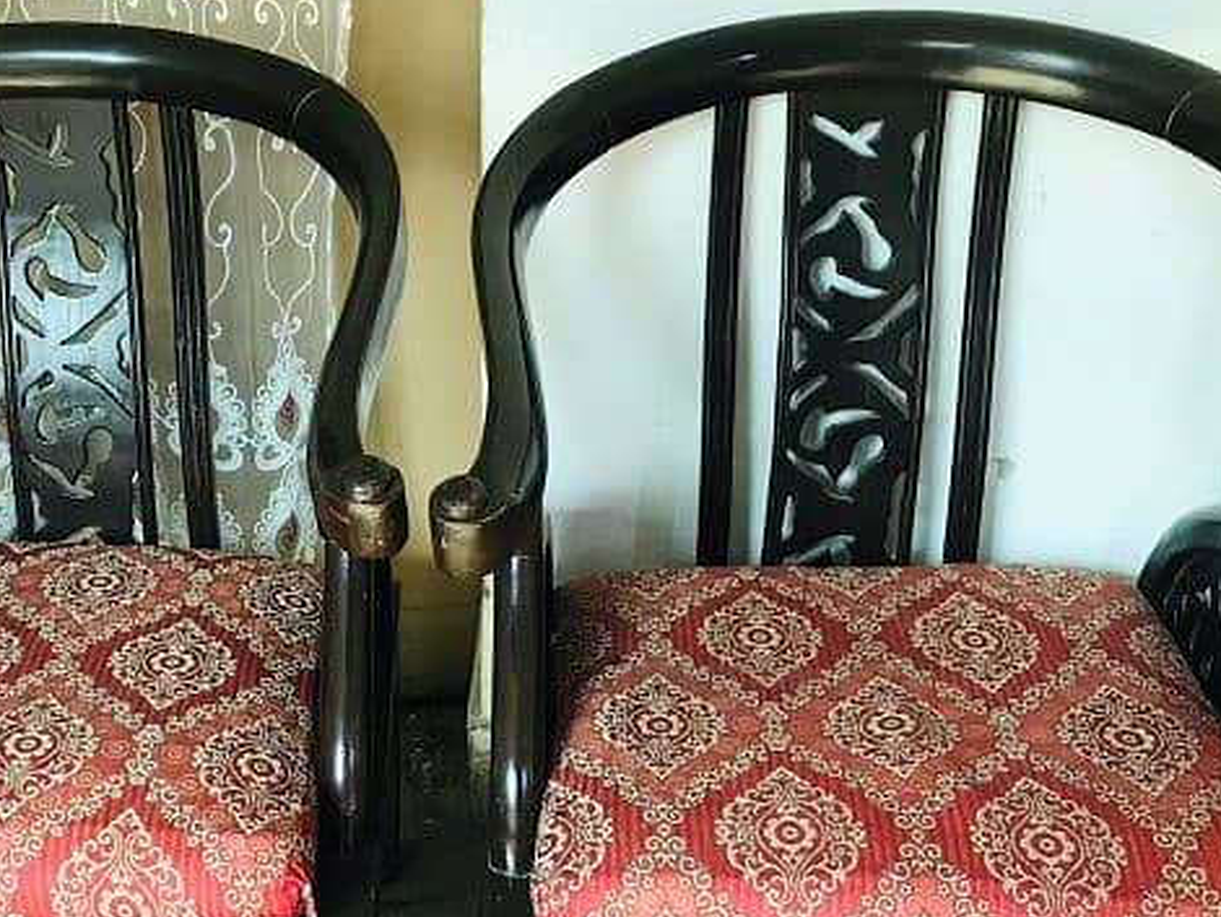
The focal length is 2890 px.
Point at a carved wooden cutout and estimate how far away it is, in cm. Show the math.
Location: (853, 323)
Edges: (837, 562), (874, 89)
Span in the image = √((874 - 837)² + (562 - 89)²) = 474 px
Real span ≈ 35.5 cm
Depth = focal length × real span / span in the image = 2890 × 35.5 / 474 = 216.4 cm
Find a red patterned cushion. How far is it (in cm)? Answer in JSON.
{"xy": [907, 785], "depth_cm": 190.1}
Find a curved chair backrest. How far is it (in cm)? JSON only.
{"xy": [27, 196], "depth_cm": 218.8}
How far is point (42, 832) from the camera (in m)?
1.885
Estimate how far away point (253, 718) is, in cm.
197.1
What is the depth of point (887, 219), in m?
2.143
